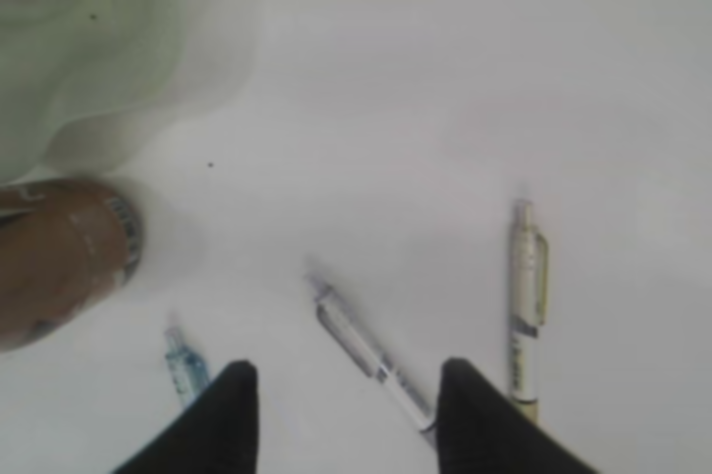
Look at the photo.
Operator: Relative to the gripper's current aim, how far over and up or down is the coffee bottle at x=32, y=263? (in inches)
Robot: left by 4.0, then up by 0.0
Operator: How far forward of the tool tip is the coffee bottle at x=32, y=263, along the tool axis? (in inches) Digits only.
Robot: 2.9
